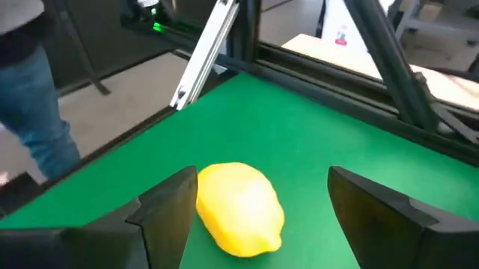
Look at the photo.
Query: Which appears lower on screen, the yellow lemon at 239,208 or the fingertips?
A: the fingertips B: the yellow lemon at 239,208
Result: B: the yellow lemon at 239,208
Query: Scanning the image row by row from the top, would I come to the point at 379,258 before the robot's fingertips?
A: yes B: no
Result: B: no
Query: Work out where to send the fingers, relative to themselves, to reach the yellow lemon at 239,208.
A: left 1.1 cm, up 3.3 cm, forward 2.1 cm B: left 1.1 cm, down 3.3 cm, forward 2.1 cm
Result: B: left 1.1 cm, down 3.3 cm, forward 2.1 cm
